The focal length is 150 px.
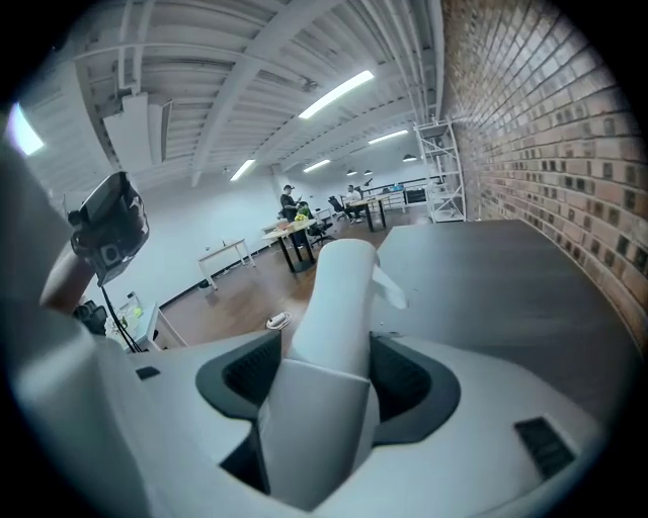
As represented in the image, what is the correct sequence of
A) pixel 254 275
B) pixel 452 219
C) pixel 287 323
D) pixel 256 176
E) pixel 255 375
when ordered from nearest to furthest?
pixel 255 375 < pixel 287 323 < pixel 452 219 < pixel 254 275 < pixel 256 176

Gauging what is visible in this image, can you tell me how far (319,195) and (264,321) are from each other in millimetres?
5226

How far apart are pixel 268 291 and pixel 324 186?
4.82 m

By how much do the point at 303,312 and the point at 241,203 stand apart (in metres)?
4.38

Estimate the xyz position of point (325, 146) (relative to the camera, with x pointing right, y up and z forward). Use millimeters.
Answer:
(31, 3373, 4102)

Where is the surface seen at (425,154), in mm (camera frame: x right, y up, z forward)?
(1781, 1784, 2093)

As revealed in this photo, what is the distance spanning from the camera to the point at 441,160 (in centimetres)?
260.2

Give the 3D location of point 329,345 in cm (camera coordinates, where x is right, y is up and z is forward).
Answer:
(0.3, -4.9, 7.6)

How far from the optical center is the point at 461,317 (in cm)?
24.3

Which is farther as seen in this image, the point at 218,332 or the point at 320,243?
the point at 320,243

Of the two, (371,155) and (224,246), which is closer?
(224,246)

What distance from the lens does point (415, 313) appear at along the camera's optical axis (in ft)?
0.99

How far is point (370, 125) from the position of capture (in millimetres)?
3175

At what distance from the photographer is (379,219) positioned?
4.71 meters

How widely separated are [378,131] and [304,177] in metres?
3.19

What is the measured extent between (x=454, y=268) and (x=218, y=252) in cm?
399.2

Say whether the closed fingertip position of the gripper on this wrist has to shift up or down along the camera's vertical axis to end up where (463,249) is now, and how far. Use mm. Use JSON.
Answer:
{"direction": "up", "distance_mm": 76}

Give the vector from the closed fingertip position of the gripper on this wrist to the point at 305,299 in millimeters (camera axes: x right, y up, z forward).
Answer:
(-237, -511, 1765)

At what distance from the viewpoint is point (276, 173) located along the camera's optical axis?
5.22 metres

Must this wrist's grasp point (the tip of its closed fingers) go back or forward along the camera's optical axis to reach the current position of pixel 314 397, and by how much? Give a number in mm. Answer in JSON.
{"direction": "back", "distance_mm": 49}

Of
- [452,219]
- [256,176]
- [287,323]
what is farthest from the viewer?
[256,176]

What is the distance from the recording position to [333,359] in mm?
71

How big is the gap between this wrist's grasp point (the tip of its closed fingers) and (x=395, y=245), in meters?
0.69

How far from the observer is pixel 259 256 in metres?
4.62

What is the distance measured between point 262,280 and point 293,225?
51.37 inches

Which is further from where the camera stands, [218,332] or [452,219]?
[452,219]

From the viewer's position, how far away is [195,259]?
351.1cm
